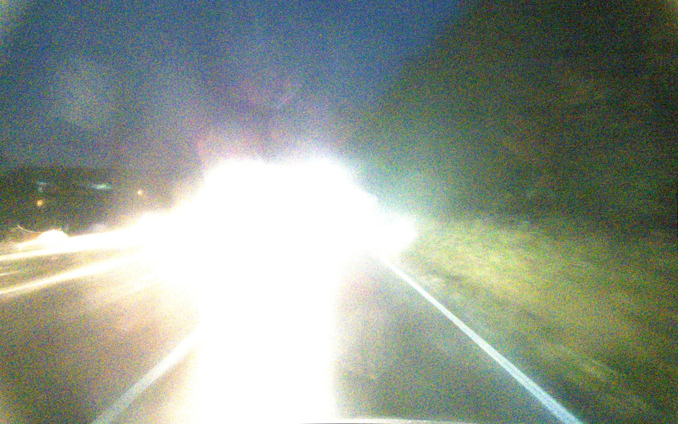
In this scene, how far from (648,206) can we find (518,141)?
5.63 m

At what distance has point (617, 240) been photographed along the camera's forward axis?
11017mm

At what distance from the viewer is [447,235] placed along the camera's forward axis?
21.3m

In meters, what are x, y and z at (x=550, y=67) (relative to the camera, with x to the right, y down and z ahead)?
(6.04, -3.94, 16.71)

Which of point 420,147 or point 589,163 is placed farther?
point 420,147

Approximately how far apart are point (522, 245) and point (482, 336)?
814 centimetres

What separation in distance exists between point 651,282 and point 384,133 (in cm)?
3939

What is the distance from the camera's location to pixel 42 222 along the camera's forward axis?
2147 inches

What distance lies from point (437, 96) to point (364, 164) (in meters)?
24.4

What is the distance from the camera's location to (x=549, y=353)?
626 cm

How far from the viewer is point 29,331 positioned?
23.1ft

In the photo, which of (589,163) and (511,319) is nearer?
(511,319)

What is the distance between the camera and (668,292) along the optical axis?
798 centimetres

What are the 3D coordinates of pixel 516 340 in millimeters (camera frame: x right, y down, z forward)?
(2107, 1538, 6989)

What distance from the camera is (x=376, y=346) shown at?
6.53 metres

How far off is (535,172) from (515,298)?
27.0 ft

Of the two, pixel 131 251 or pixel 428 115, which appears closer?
pixel 131 251

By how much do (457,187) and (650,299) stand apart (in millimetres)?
22167

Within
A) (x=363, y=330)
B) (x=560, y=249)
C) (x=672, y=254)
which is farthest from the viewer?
(x=560, y=249)

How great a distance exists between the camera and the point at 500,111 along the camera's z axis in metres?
20.3

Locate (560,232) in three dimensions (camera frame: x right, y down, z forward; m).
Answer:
(5.11, 0.54, 13.48)

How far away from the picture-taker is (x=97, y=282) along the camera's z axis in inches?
474

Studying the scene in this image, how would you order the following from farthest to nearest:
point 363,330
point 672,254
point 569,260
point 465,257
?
1. point 465,257
2. point 569,260
3. point 672,254
4. point 363,330
